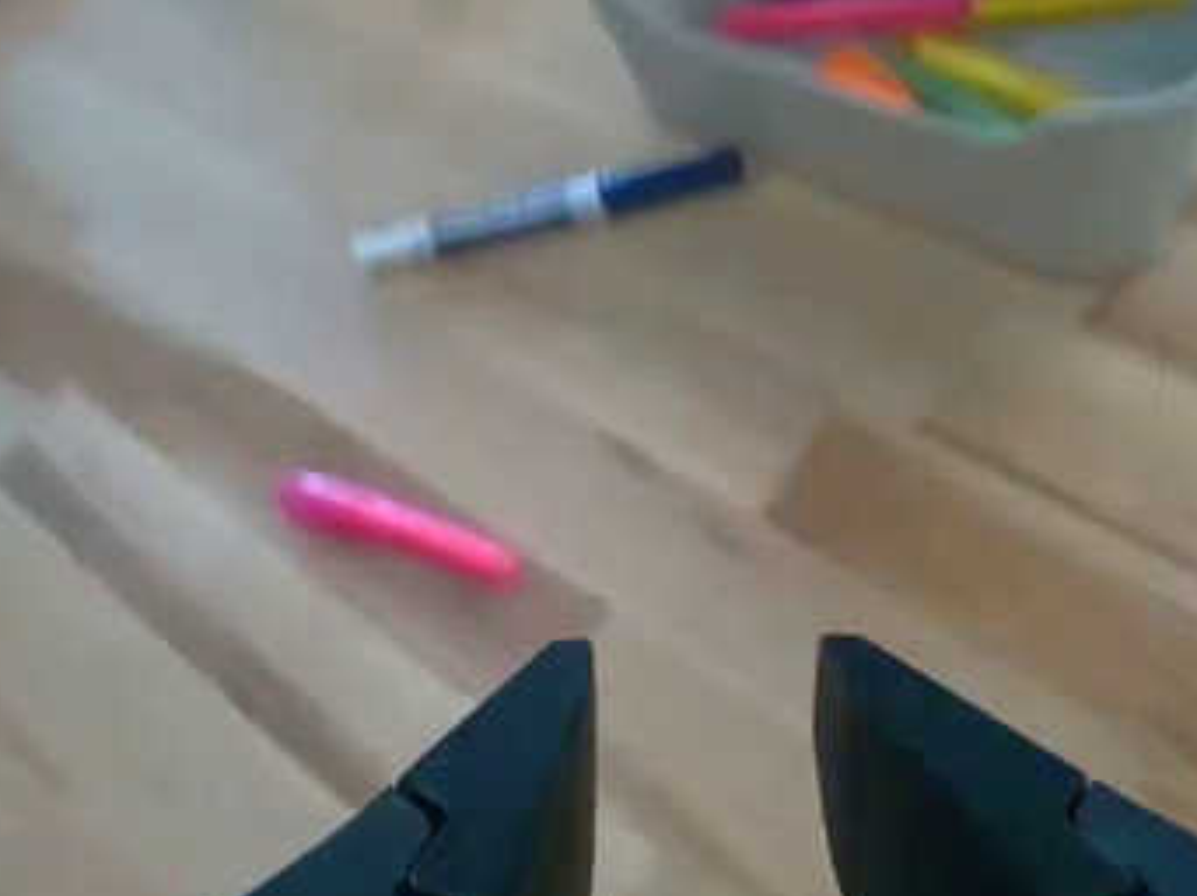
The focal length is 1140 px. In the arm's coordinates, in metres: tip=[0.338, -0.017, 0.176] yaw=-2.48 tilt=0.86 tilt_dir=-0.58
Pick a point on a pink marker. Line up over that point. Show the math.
Pink marker: pixel (344, 509)
Where the gripper would land: (932, 879)
Error right in the picture ≈ -0.161 m
Error up in the picture ≈ 0.111 m
Picture right, in the arm's axes = (cos(yaw), sin(yaw)) = (cos(-2.48), sin(-2.48)) = (-0.789, -0.614)
Picture up, in the arm's axes = (-sin(yaw), cos(yaw)) = (0.614, -0.789)
Move = error right · picture right + error up · picture up = -0.161 · (-0.789, -0.614) + 0.111 · (0.614, -0.789) = (0.195, 0.011) m
New position = tip + move = (0.338, -0.017) + (0.195, 0.011) = (0.533, -0.006) m
Length of the move = √(0.195² + 0.011²) = 0.195 m
Already lined up (within 0.02 m)? 0.195 ≥ 0.02, so no
